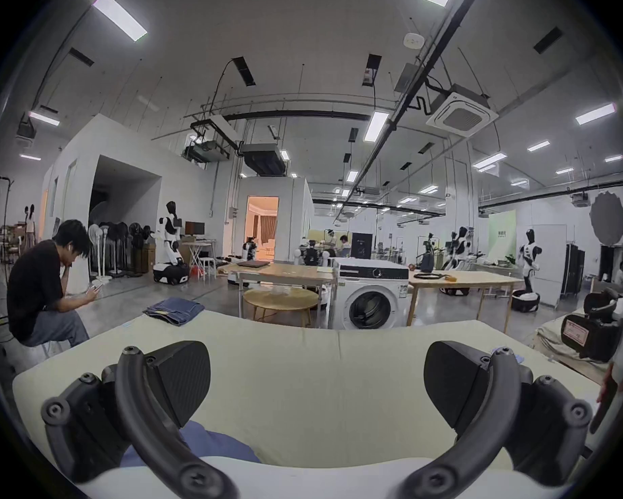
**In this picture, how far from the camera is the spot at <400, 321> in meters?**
1.46 m.

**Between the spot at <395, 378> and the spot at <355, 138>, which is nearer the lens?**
The spot at <395, 378>.

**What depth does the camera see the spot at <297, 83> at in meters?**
4.06 m.

